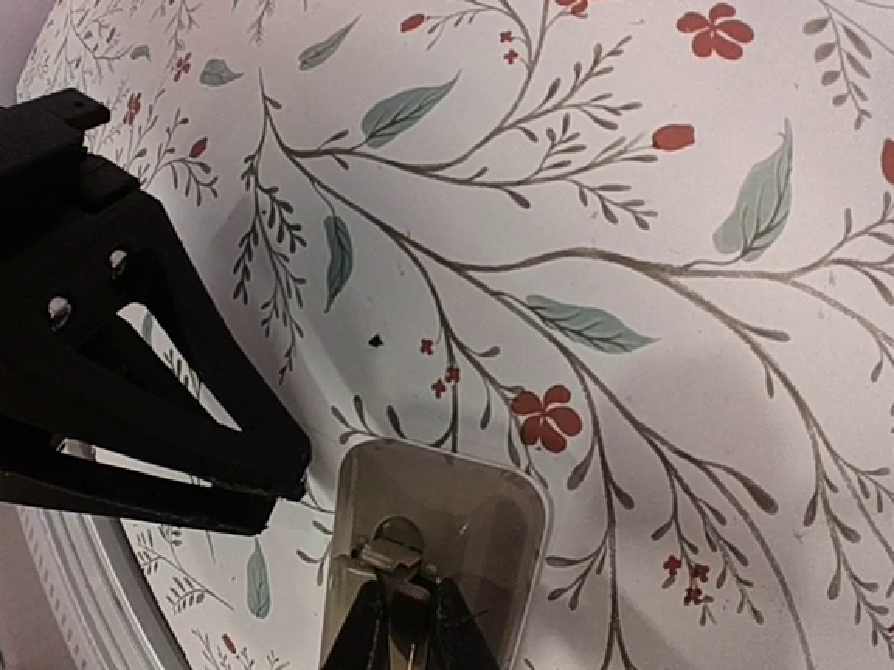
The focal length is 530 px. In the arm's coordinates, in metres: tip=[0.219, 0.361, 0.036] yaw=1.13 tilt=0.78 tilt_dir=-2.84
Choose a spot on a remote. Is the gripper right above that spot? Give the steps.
Remote: pixel (506, 495)
Where the gripper would land: (406, 599)
Error right in the picture ≈ 0.013 m
Error up in the picture ≈ 0.018 m
Picture right, in the arm's axes = (cos(yaw), sin(yaw)) = (cos(1.13), sin(1.13)) = (0.427, 0.904)
Picture up, in the arm's axes = (-sin(yaw), cos(yaw)) = (-0.904, 0.427)
Move = error right × picture right + error up × picture up = 0.013 × (0.427, 0.904) + 0.018 × (-0.904, 0.427) = (-0.011, 0.019) m
New position = tip + move = (0.219, 0.361) + (-0.011, 0.019) = (0.208, 0.380) m
Length of the move = √((-0.011)² + 0.019²) = 0.022 m
Lined up (within 0.02 m)? 0.022 ≥ 0.02, so no
